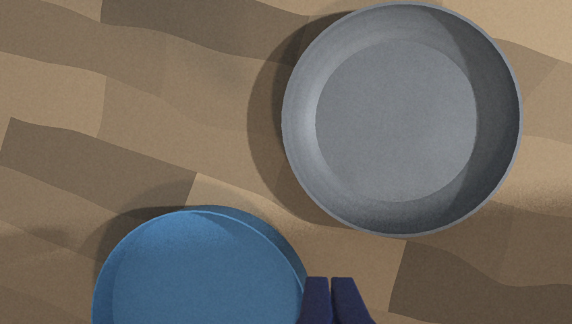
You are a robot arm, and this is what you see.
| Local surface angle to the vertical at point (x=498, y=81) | 41 degrees |
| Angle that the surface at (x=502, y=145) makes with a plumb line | 40 degrees |
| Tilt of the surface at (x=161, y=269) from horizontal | 0 degrees |
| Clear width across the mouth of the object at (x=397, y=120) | 130 mm |
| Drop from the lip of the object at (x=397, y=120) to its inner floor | 19 mm |
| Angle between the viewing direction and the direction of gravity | 9 degrees |
